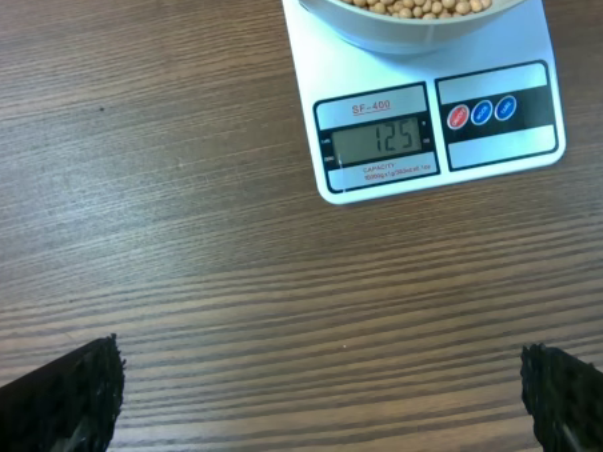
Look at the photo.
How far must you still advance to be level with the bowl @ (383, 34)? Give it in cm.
13.6

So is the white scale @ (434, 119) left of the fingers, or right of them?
right

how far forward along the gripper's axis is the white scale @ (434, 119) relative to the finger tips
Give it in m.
0.184

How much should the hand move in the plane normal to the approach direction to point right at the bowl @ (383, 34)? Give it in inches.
right: 0.9, up: 2.3

